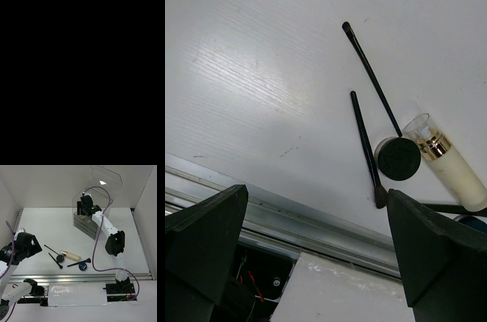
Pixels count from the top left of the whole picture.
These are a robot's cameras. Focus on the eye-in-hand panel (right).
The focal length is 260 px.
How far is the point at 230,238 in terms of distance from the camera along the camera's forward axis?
126 millimetres

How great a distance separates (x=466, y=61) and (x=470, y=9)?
0.071 m

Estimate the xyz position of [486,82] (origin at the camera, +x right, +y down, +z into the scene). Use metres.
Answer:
(0.245, -0.121, 0.400)

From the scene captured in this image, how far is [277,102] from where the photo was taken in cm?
35.8

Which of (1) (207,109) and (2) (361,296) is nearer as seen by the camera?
(1) (207,109)

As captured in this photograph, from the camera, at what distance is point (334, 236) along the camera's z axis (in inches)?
16.57

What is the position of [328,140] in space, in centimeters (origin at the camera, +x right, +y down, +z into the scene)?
(0.4, -2.9, 37.7)

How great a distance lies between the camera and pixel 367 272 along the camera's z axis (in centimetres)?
42.5

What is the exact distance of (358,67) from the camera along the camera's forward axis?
367mm

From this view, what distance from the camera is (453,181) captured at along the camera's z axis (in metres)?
0.384

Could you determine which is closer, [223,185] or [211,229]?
[211,229]

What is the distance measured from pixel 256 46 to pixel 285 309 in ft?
1.268

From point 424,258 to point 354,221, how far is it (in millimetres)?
317

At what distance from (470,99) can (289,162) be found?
0.952 feet

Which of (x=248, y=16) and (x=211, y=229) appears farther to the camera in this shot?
(x=248, y=16)

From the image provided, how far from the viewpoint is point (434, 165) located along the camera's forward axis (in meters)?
0.381

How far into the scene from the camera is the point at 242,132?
1.170 ft
